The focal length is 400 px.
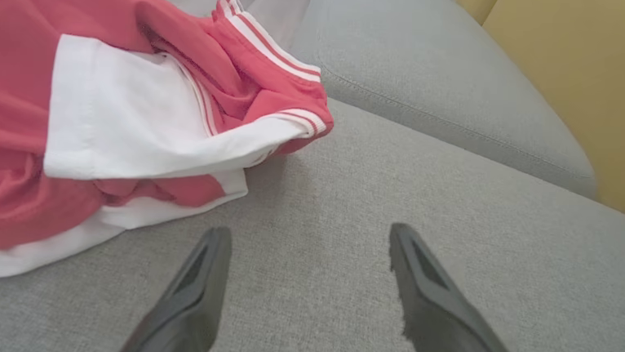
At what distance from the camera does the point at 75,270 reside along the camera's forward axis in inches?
7.10

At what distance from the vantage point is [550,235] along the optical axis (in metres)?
0.342

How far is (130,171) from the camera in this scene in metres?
0.161

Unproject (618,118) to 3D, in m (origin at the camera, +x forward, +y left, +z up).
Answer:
(0.743, -0.570, 0.108)

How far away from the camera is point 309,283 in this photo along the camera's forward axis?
0.712 ft

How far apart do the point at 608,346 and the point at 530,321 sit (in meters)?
0.062

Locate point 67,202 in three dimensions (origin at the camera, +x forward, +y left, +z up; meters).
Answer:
(0.178, 0.112, -0.012)

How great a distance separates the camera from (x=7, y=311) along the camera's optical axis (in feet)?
0.519

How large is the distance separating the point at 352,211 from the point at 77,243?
166 millimetres

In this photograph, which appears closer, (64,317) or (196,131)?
(64,317)

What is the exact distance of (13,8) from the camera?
0.178m

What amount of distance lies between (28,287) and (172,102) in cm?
11.0

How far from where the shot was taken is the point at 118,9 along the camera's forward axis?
0.203 metres

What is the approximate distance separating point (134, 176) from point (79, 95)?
0.044 meters

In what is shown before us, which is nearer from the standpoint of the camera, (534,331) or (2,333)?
(2,333)

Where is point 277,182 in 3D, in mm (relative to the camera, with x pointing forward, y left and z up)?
(274, 24, -5)

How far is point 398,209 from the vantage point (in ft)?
0.971

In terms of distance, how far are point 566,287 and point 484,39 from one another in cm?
94.7

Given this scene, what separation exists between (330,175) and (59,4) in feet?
0.633

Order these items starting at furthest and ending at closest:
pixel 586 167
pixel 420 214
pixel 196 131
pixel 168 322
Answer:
pixel 586 167
pixel 420 214
pixel 196 131
pixel 168 322

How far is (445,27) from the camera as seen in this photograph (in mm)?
979

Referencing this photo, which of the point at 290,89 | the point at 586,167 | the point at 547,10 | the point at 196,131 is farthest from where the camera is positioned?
the point at 547,10

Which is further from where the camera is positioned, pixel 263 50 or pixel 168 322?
pixel 263 50
